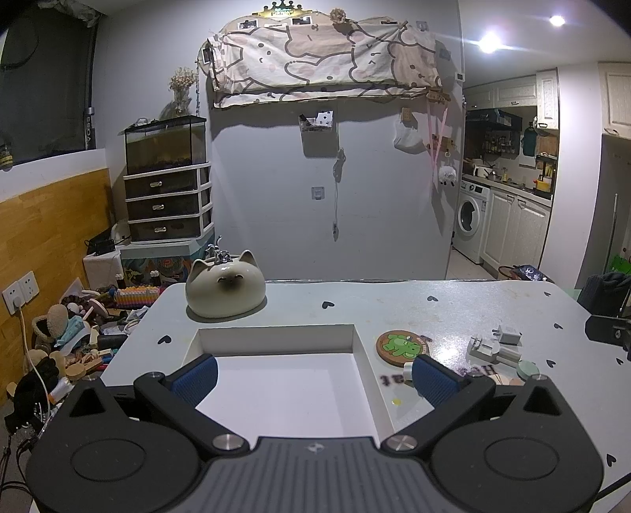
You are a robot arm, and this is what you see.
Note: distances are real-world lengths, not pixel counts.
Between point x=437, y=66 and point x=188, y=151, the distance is 43.9 inches.
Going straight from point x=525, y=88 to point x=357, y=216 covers 84.7 inches.
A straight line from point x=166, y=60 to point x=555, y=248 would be 101.5 inches long.
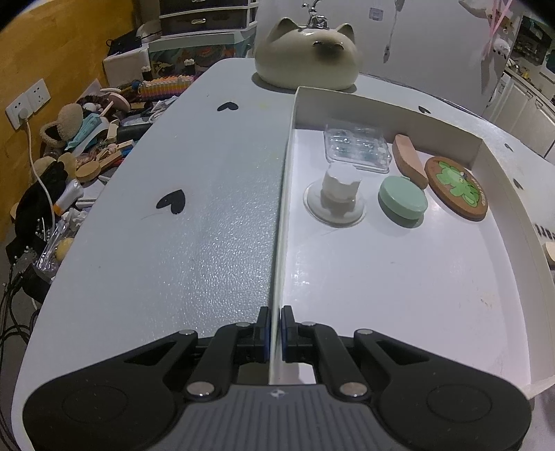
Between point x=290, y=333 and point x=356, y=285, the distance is 3.7 inches.
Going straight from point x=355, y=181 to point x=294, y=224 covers 2.4 inches.
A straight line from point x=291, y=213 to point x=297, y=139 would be 4.3 inches long.
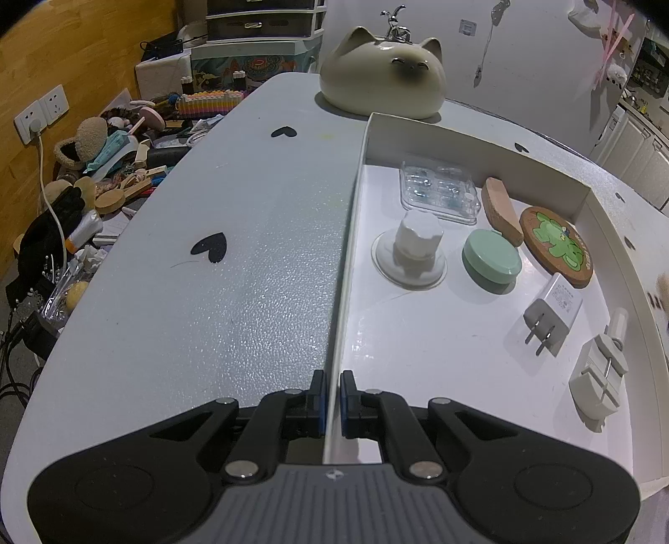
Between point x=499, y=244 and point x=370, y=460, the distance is 7.4 inches.
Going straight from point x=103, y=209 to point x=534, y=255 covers 26.5 inches.
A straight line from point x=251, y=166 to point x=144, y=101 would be 30.1 inches long.
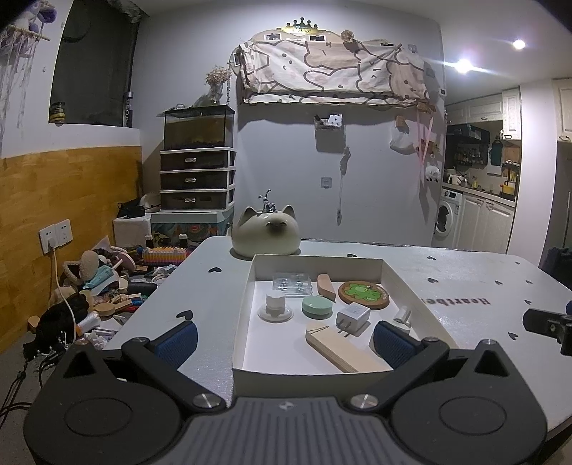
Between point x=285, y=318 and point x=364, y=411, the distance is 13.8 inches.
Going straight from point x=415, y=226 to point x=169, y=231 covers 49.9 inches.
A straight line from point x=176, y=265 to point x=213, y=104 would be 30.4 inches long.
